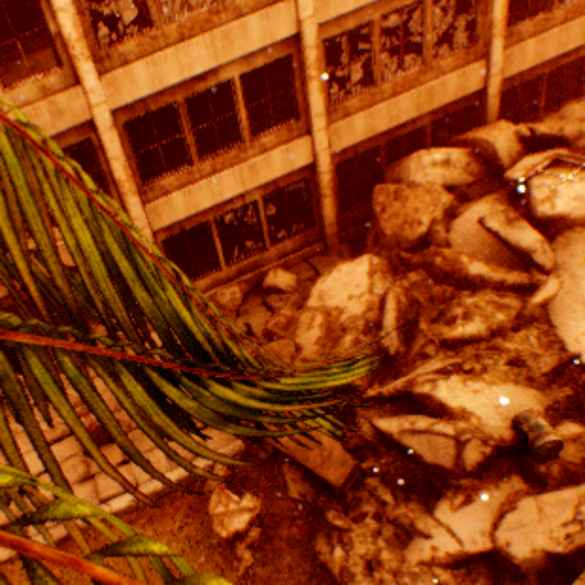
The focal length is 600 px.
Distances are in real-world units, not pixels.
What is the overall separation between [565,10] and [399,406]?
468 inches

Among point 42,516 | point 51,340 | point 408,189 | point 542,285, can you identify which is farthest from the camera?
point 408,189

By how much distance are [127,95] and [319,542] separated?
33.3 feet

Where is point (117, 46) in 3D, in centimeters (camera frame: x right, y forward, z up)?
(-375, 1314, 504)

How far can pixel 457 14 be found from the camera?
21401 mm

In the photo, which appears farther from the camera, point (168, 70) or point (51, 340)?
point (168, 70)

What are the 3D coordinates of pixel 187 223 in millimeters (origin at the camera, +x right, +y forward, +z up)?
(-2773, 15699, 1685)

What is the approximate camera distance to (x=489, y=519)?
10.7 m

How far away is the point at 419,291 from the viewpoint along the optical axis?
1472cm

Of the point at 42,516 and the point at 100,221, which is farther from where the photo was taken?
the point at 100,221

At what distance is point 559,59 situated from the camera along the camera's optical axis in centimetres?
1908

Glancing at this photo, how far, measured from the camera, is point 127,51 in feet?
43.4

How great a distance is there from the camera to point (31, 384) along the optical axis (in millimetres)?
2662

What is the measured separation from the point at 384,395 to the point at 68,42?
30.9 ft

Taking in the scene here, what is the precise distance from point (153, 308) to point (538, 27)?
18.1 m

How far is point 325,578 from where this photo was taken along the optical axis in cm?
1091

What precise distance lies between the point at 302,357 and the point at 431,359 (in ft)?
9.82

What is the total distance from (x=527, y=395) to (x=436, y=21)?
43.3 feet

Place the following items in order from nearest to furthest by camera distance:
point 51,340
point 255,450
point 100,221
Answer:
1. point 51,340
2. point 100,221
3. point 255,450

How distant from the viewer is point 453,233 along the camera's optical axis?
52.2 ft

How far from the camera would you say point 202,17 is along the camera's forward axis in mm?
13748

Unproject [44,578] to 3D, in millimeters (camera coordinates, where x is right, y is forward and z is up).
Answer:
(-479, 1038, -553)
